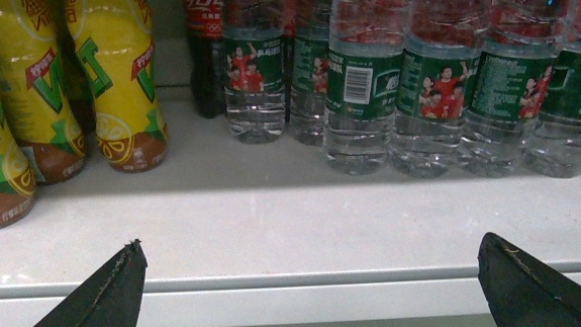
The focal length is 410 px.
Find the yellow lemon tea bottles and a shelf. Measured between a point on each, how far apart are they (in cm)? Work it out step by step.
Yellow lemon tea bottles: at (112, 58), depth ~ 33.2 cm
Shelf: at (243, 220), depth ~ 33.7 cm
Offset across the image ~ 17.1 cm
Depth offset = 33.7 - 33.2 = 0.5 cm
Total distance = sqrt(offset across the image**2 + depth offset**2) = sqrt(17.1**2 + 0.5**2) = 17.1 cm
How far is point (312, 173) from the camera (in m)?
0.396
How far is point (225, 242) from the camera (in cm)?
31.3
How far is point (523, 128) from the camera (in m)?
0.352
